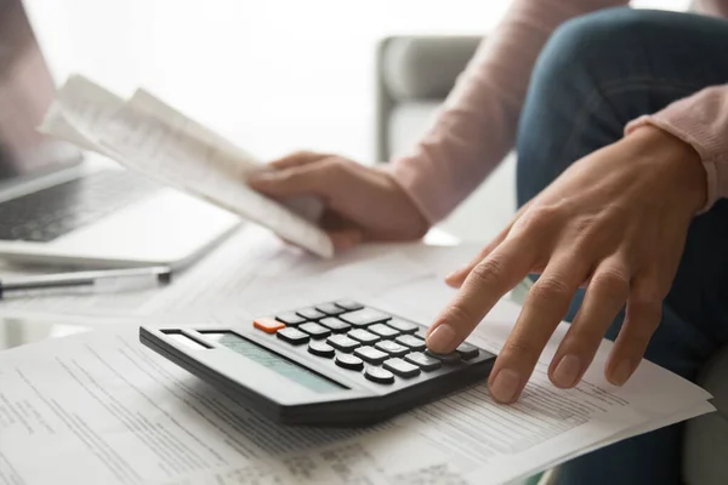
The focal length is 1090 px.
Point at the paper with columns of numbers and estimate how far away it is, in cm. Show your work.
Pixel: (178, 155)
Endpoints: (57, 92), (331, 245)
Span in the image = sqrt((331 - 57)^2 + (245 - 92)^2) = 314 px
Physical span: about 17.7 cm
Distance from the camera = focal length * physical span / span in the image = 1090 * 17.7 / 314 = 61.4 cm
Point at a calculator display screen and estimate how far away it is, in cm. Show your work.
Pixel: (274, 361)
Endpoints: (204, 332), (346, 388)
Span in the image = sqrt((346 - 204)^2 + (388 - 332)^2) = 153 px
Physical span: about 6.3 cm
Distance from the camera = focal length * physical span / span in the image = 1090 * 6.3 / 153 = 44.9 cm
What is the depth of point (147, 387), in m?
0.460
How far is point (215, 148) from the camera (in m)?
0.656
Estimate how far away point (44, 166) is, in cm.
82.9
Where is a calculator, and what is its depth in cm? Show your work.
Pixel: (322, 363)
Endpoints: (140, 338), (487, 372)
Span in the image = sqrt((487 - 140)^2 + (372 - 338)^2) = 349 px
Physical span: about 14.4 cm
Distance from the camera = focal length * physical span / span in the image = 1090 * 14.4 / 349 = 45.0 cm
